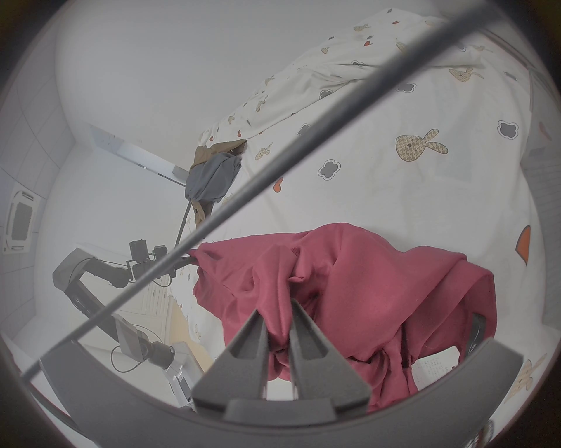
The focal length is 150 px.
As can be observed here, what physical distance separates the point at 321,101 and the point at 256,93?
66.3 cm

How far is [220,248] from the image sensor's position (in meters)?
0.399

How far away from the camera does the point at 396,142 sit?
19.1 centimetres

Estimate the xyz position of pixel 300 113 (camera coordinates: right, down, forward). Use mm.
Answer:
(68, -373, 435)

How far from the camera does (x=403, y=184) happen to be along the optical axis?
17.2 cm

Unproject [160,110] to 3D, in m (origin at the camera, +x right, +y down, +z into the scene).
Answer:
(-1.139, -1.092, 0.981)

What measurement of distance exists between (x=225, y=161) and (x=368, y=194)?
570 millimetres

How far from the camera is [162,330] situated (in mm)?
1766

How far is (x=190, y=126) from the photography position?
116.9 centimetres

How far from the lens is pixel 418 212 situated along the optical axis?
0.489 ft

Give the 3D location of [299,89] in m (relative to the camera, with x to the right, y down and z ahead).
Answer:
(0.065, -0.448, 0.396)

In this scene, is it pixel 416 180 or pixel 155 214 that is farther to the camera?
pixel 155 214

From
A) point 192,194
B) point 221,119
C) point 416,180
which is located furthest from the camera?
point 221,119

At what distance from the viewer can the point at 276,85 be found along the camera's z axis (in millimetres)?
466

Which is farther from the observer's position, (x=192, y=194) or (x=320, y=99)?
(x=192, y=194)

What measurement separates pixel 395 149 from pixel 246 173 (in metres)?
0.475

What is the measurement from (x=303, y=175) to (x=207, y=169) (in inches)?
17.45

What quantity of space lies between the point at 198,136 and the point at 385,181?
67.24 inches

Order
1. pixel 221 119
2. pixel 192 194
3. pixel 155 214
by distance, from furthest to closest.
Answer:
pixel 155 214
pixel 221 119
pixel 192 194

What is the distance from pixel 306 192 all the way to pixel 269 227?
111 mm

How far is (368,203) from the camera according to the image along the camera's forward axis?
0.203 metres

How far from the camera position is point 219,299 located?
13.87 inches

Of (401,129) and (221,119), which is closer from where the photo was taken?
(401,129)
